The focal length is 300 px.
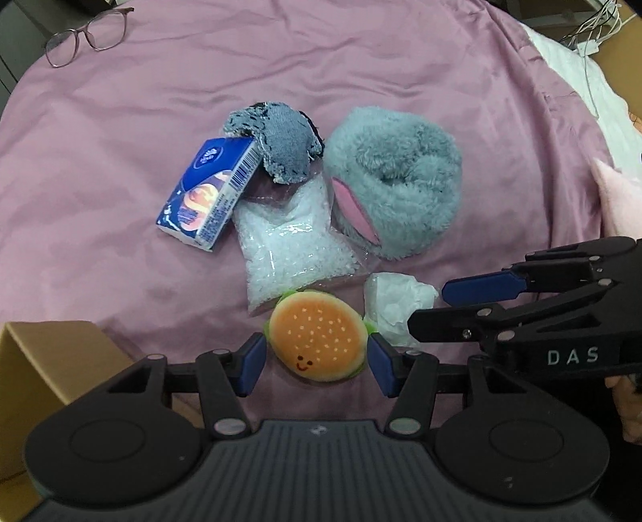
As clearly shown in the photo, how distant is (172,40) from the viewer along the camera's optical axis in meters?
0.218

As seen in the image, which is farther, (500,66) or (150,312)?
(500,66)

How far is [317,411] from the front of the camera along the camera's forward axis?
0.577 feet

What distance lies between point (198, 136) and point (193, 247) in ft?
0.300

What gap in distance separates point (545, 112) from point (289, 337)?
0.378 meters

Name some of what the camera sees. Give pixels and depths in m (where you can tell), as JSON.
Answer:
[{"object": "denim scrap", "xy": [277, 143], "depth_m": 0.168}, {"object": "plush hamburger", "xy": [316, 341], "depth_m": 0.149}, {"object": "open cardboard box", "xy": [43, 369]}, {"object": "fluffy grey-blue plush", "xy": [395, 192], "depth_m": 0.150}, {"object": "pink plush", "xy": [619, 204]}, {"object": "blue tissue pack", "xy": [209, 198], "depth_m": 0.160}]

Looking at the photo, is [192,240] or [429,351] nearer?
[192,240]

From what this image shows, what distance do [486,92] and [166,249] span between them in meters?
0.355

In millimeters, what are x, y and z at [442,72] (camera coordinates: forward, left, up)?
(251, -134, 209)

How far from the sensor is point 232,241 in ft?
0.625

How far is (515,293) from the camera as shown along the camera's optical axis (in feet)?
0.496

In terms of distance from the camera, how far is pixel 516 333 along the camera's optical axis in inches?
3.41

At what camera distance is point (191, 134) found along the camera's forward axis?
20.4cm

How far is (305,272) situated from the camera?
0.177 meters

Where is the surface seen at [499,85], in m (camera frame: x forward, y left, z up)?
(0.268, -0.226, 0.226)

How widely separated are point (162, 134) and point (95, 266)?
0.116 m

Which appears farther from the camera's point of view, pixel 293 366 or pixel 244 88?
pixel 244 88

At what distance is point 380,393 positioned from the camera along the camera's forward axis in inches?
7.20
